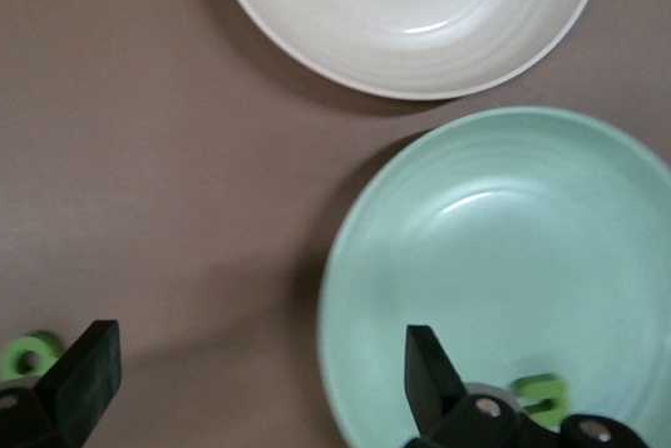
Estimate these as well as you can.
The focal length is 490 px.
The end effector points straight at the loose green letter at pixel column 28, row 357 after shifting 0.11 m to the left and 0.03 m down.
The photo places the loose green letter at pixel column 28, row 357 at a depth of 0.22 m.
